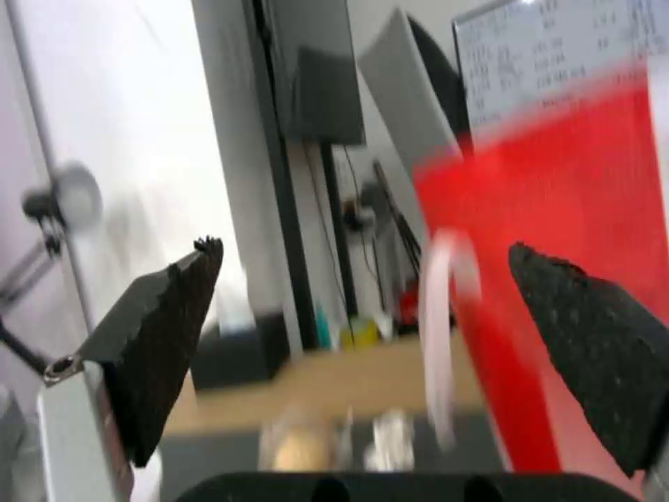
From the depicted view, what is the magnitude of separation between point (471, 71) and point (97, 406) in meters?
2.748

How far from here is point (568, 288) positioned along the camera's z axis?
94 mm

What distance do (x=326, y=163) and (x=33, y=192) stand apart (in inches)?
37.05

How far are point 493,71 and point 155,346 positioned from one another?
2769 millimetres

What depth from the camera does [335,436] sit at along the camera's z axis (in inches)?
18.77

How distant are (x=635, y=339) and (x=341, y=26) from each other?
1547 mm

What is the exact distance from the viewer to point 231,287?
791 millimetres

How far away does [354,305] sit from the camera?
1513 mm

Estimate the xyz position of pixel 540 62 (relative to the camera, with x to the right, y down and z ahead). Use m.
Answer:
(1.409, -0.980, 2.317)

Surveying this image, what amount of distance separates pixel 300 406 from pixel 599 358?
23.50 inches

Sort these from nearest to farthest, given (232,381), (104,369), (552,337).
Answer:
(104,369) < (552,337) < (232,381)

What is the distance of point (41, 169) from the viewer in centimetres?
93.6

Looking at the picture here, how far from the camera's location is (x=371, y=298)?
1.847 meters

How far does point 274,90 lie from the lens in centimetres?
86.6

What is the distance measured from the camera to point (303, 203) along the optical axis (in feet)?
4.068

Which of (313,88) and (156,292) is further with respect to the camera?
(313,88)

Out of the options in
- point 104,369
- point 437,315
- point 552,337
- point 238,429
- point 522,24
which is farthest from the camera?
point 522,24

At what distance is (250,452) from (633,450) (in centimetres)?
56.1

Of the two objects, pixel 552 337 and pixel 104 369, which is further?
pixel 552 337

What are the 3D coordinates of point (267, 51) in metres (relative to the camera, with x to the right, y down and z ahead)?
(-0.181, -0.395, 0.887)

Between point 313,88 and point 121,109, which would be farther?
point 313,88

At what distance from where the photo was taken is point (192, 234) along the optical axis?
2.873 feet

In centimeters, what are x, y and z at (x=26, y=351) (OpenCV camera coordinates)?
(-76.0, 18.3, 82.5)
